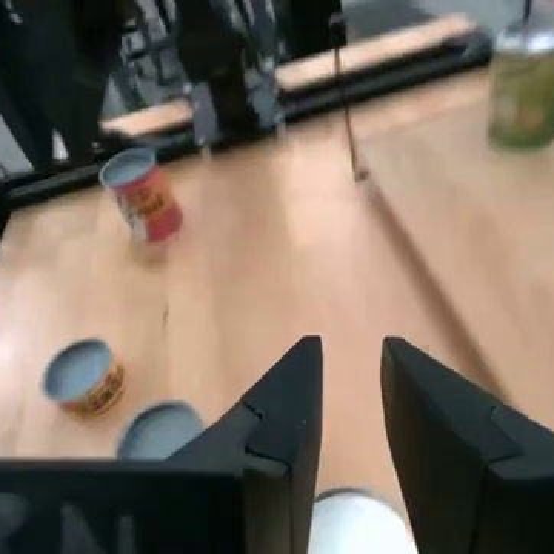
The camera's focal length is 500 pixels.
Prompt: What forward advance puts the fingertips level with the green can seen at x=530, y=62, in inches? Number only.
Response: 14.5

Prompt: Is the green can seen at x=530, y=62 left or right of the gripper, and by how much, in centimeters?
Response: 18.3 right

